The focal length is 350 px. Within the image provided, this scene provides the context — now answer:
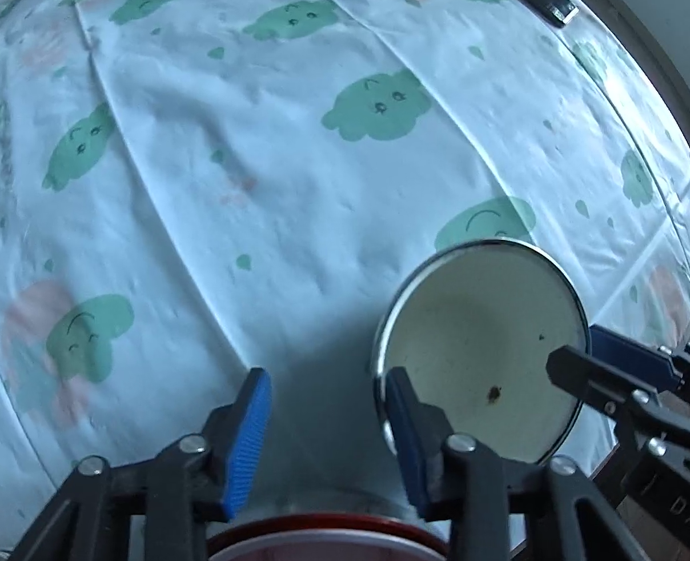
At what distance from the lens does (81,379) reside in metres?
0.148

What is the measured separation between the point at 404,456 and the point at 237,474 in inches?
1.71

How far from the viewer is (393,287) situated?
0.564ft

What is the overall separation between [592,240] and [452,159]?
0.113 metres

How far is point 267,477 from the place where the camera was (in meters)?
0.154

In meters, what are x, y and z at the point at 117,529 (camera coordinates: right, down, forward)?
(-0.052, 0.058, 0.053)

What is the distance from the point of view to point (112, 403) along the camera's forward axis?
149 millimetres

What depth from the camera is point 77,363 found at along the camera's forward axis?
14.9cm

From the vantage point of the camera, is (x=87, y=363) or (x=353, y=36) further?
(x=353, y=36)

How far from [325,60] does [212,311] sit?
160 millimetres

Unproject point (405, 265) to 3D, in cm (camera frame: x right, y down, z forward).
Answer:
(3.0, -0.7, 17.4)

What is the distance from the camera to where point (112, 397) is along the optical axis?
0.149 m

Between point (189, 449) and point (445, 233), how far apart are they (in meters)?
0.155

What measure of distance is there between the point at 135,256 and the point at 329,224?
0.103 m

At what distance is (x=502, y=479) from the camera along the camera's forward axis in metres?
0.061

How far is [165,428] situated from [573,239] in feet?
0.861

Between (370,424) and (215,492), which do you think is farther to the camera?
(370,424)

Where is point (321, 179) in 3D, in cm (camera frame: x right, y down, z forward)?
(-1.2, -5.2, 17.5)

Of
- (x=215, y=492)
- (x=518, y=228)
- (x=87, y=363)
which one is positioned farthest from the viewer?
(x=518, y=228)

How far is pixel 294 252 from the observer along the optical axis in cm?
16.9

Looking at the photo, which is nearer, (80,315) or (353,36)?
(80,315)

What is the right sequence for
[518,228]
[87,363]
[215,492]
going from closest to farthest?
[215,492]
[87,363]
[518,228]

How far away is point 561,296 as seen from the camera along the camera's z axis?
13.7 centimetres
